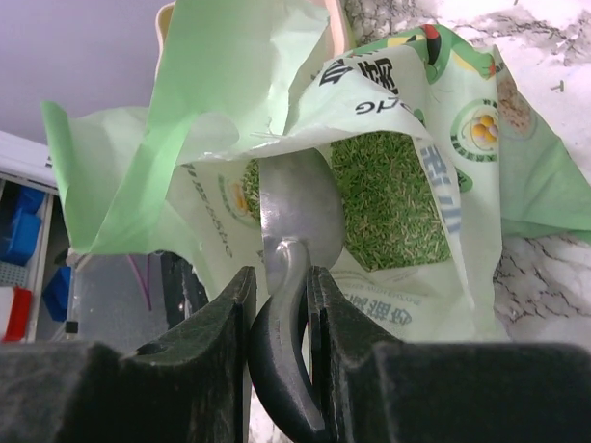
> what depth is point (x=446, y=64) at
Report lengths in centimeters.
About 23.8cm from the camera.
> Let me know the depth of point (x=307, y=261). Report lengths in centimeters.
About 14.9cm from the camera.
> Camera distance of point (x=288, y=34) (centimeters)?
The depth is 20.2cm.
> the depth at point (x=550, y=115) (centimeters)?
Maybe 28.8cm.
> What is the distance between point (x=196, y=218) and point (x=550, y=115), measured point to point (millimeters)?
About 278mm apart.
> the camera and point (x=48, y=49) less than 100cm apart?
yes
